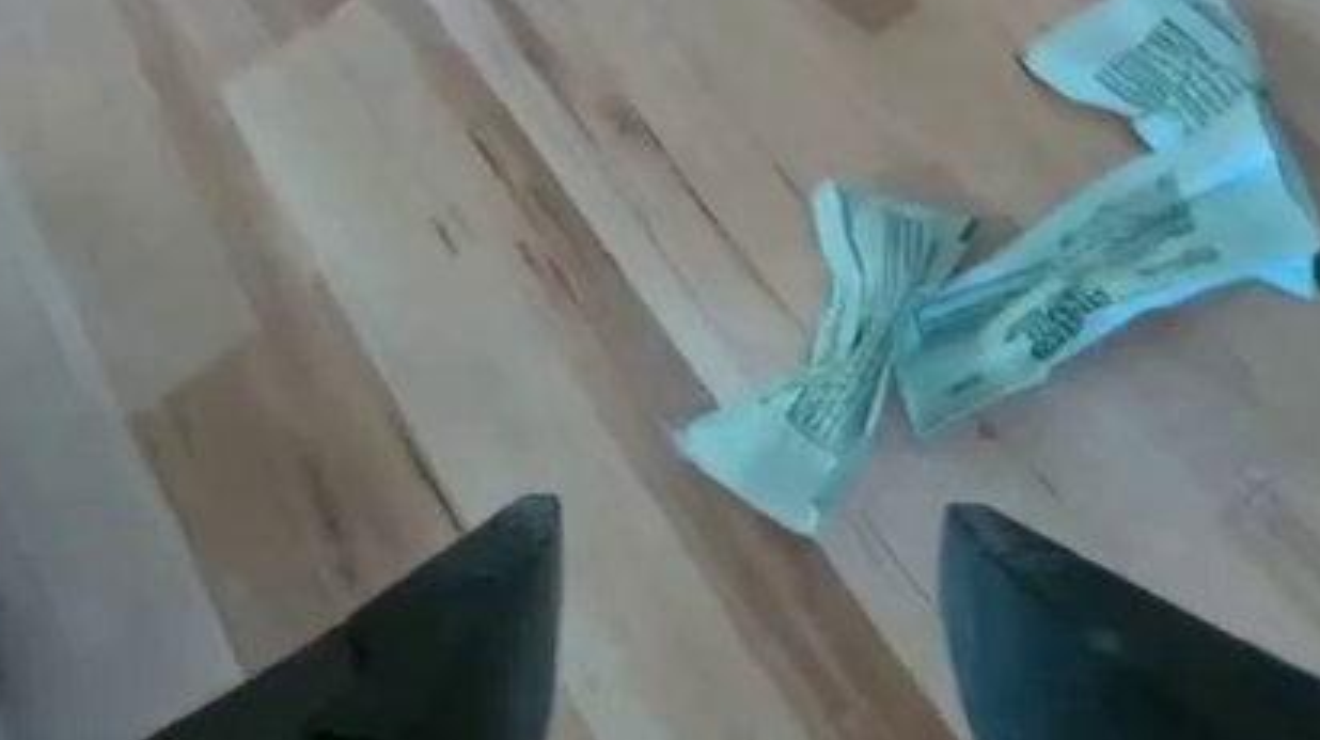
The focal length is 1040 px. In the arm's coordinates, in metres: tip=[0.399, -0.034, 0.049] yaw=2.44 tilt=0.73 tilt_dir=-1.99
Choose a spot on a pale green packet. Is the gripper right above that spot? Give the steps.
Pale green packet: at (776, 446)
Where the gripper would land: (823, 613)
Gap right in the picture ≈ -0.005 m
Gap up in the picture ≈ 0.025 m
Picture right, in the arm's axes = (cos(yaw), sin(yaw)) = (cos(2.44), sin(2.44)) = (-0.764, 0.645)
Picture up, in the arm's axes = (-sin(yaw), cos(yaw)) = (-0.645, -0.764)
Move = gap right × picture right + gap up × picture up = -0.005 × (-0.764, 0.645) + 0.025 × (-0.645, -0.764) = (-0.012, -0.022) m
New position = tip + move = (0.399, -0.034) + (-0.012, -0.022) = (0.387, -0.056) m
Distance to move = √((-0.012)² + (-0.022)²) = 0.025 m
Lined up (within 0.02 m)? 0.025 ≥ 0.02, so no
